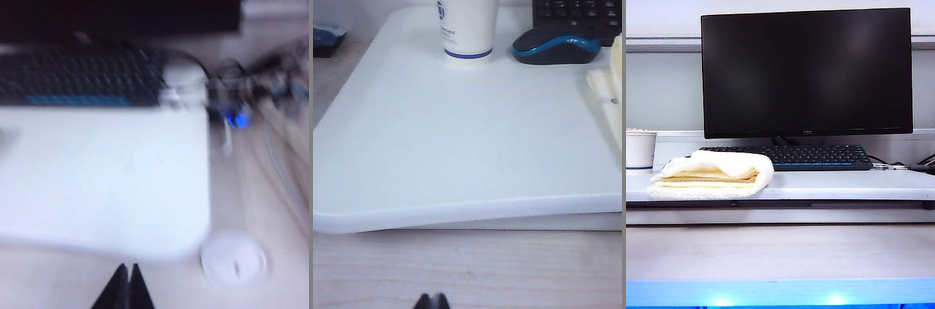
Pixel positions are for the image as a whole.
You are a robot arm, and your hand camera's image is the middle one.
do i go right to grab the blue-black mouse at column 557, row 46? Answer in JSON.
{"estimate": true}
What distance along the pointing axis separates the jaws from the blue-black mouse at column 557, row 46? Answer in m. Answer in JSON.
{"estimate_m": 0.335}
